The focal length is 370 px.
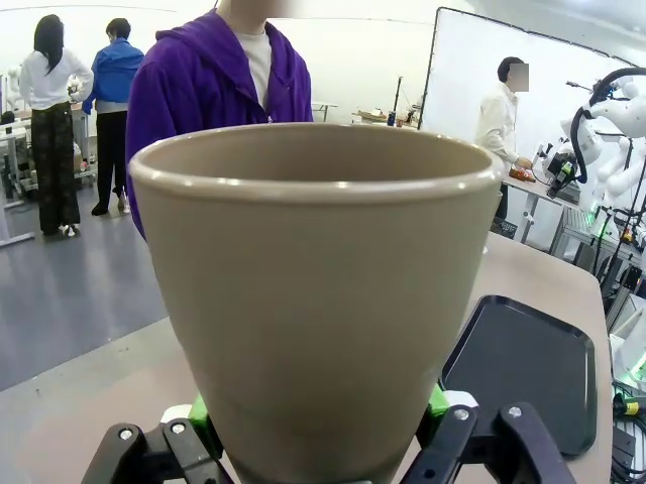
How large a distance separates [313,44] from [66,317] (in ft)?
17.12

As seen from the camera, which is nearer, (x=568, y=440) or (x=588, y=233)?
(x=568, y=440)

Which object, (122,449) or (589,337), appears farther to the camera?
(589,337)

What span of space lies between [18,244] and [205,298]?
3119mm

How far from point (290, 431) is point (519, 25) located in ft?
13.83

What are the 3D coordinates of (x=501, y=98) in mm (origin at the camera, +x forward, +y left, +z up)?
(2085, -1190, 979)

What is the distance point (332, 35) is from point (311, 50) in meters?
0.45

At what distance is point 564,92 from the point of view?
8.346 feet

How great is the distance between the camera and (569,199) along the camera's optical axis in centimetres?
190.6

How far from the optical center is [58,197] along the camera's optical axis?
2195 millimetres

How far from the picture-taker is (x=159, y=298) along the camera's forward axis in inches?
75.67

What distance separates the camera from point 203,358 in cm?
6.9

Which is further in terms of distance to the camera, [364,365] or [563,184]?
[563,184]

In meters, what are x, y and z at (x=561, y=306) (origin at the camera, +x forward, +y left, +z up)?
(0.692, -0.540, -0.135)

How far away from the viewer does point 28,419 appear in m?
1.01

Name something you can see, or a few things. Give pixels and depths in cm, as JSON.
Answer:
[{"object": "tray", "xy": [525, 368], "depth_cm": 49.8}]

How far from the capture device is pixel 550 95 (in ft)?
8.61

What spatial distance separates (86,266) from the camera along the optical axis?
2.06 m
